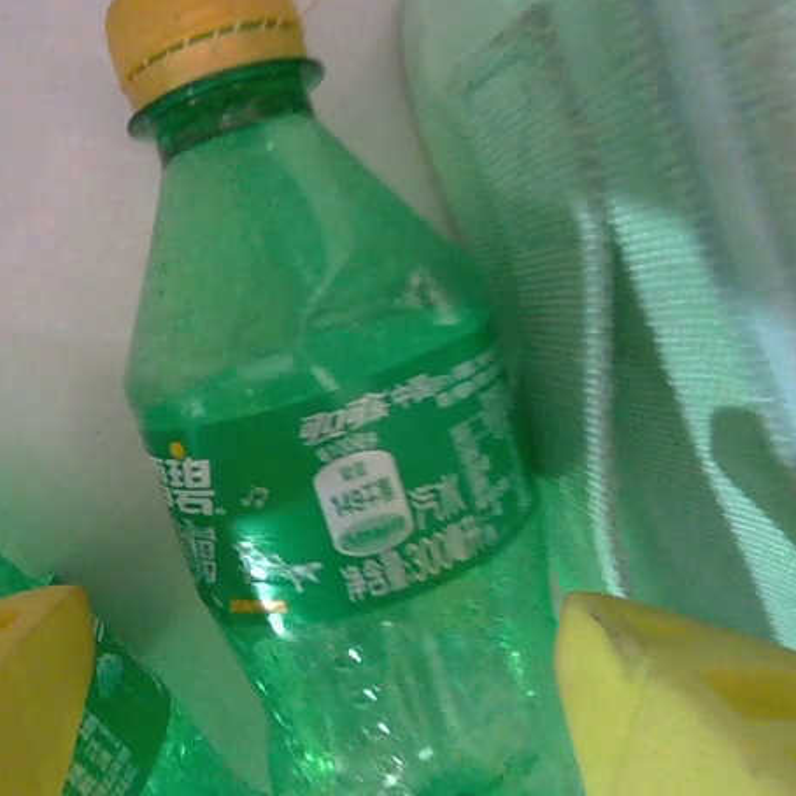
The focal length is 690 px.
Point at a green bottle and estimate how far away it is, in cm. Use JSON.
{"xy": [318, 393], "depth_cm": 8.8}
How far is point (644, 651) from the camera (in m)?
0.072
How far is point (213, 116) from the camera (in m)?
0.100
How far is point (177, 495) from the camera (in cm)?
10.0
